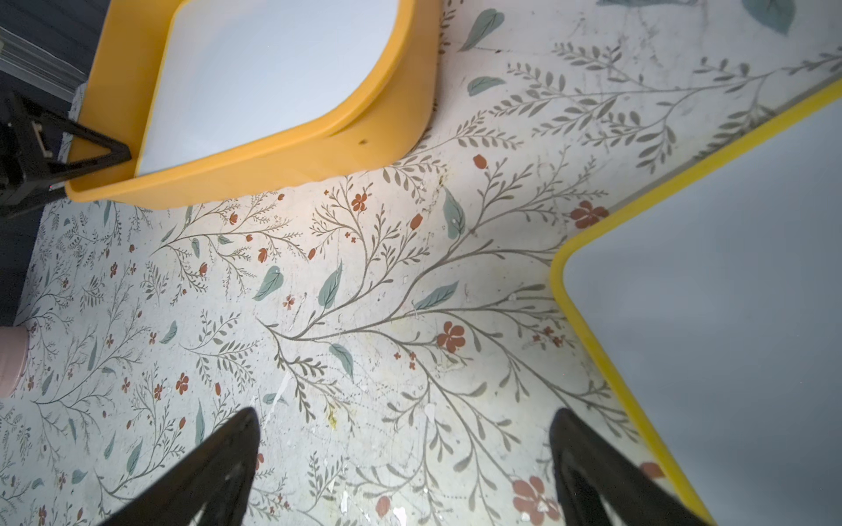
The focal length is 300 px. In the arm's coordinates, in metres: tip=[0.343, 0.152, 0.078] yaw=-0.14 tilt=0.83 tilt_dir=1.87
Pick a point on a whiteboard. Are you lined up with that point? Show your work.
Whiteboard: pixel (706, 291)
Going straight down, the gripper lands at: (464, 396)
Offset right in the picture ≈ 0.105 m
Offset up in the picture ≈ 0.045 m
Picture right, in the arm's axes = (cos(yaw), sin(yaw)) = (cos(-0.14), sin(-0.14)) = (0.990, -0.140)
Picture up, in the arm's axes = (-sin(yaw), cos(yaw)) = (0.140, 0.990)
Move = offset right × picture right + offset up × picture up = 0.105 × (0.990, -0.140) + 0.045 × (0.140, 0.990) = (0.110, 0.030) m
Goal = tip + move = (0.343, 0.152) + (0.110, 0.030) = (0.453, 0.182) m
Distance to move = √(0.110² + 0.030²) = 0.114 m
Lined up (within 0.02 m)? 0.114 ≥ 0.02, so no
